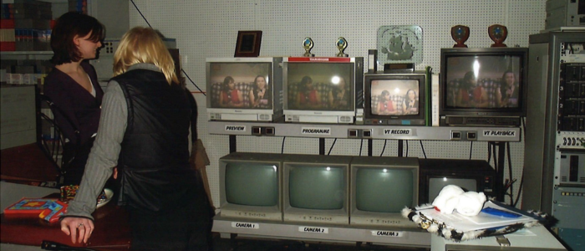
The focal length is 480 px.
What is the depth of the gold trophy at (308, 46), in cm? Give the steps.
Endpoints: (308, 37), (308, 56)
True span ≈ 16.4 cm
Span in the image = 56 − 37 = 19 px
Distance from the camera = focal length × true span ÷ span in the image = 480 × 16.4 ÷ 19 = 414.3 cm
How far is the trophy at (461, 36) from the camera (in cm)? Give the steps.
Endpoints: (460, 24), (460, 47)
True span ≈ 17.9 cm
Span in the image = 47 − 24 = 23 px
Distance from the camera = focal length × true span ÷ span in the image = 480 × 17.9 ÷ 23 = 373.6 cm
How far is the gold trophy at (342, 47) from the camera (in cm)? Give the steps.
Endpoints: (341, 36), (341, 57)
True span ≈ 16.9 cm
Span in the image = 57 − 36 = 21 px
Distance from the camera = focal length × true span ÷ span in the image = 480 × 16.9 ÷ 21 = 386.3 cm
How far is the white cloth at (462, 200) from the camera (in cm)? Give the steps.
Endpoints: (435, 197), (481, 209)
True span ≈ 20.7 cm
Span in the image = √((481 − 435)² + (209 − 197)²) = 48 px
Distance from the camera = focal length × true span ÷ span in the image = 480 × 20.7 ÷ 48 = 207.0 cm
